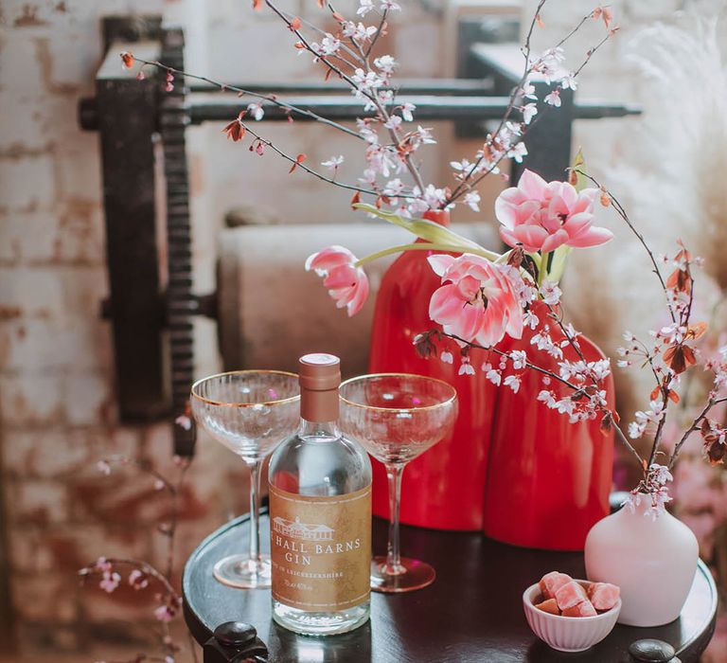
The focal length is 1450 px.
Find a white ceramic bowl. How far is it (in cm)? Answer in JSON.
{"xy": [568, 625], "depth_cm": 119.8}
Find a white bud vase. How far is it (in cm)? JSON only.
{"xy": [644, 563], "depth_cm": 123.7}
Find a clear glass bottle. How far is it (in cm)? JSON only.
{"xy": [321, 513], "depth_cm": 120.7}
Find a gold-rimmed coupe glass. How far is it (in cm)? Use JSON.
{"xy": [398, 443], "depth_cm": 127.2}
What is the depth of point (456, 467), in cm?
140.2
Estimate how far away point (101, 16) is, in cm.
190.8
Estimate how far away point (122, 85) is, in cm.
167.7
